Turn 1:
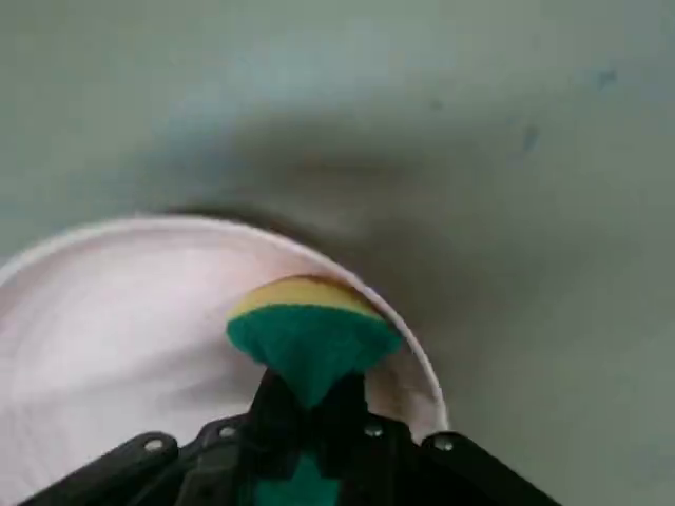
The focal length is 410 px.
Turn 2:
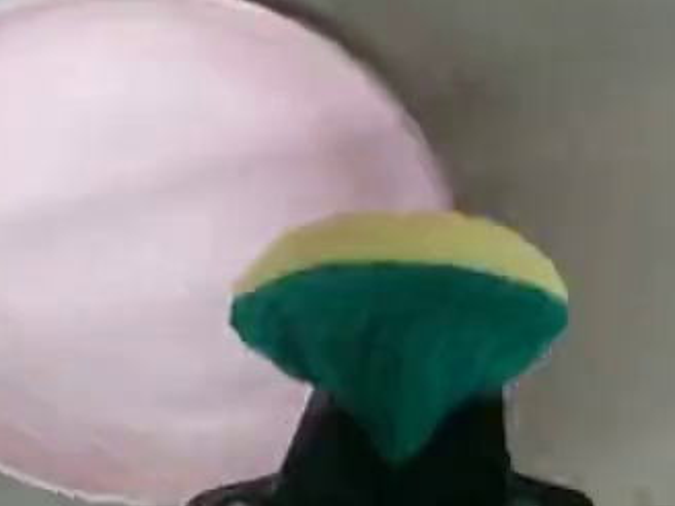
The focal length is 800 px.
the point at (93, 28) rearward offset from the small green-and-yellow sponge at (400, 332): 13 cm
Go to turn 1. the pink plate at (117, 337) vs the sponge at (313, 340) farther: The pink plate
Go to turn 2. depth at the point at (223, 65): 26 cm
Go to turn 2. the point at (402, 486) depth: 12 cm
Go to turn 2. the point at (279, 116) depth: 27 cm
